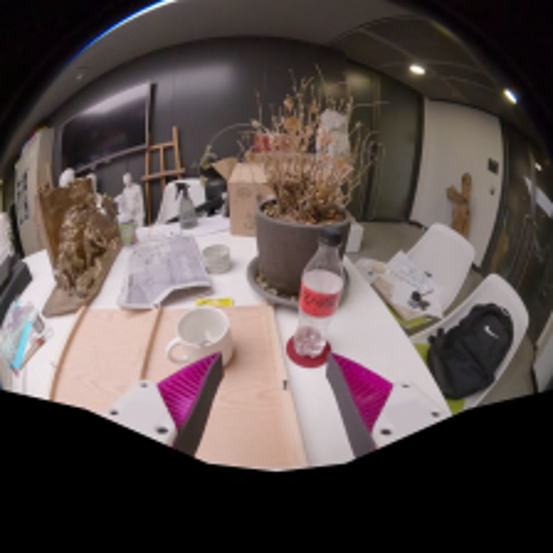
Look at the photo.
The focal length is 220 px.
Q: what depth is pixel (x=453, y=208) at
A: roughly 245.6 cm
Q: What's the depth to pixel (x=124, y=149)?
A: roughly 157.1 cm
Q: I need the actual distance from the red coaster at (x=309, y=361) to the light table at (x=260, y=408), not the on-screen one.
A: roughly 13.0 cm
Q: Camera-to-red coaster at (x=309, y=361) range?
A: roughly 37.7 cm
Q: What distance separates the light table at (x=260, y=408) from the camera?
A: roughly 29.5 cm
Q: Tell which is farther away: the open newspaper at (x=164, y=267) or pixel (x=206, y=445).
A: the open newspaper at (x=164, y=267)
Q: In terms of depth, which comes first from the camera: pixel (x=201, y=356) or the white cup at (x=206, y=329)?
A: pixel (x=201, y=356)
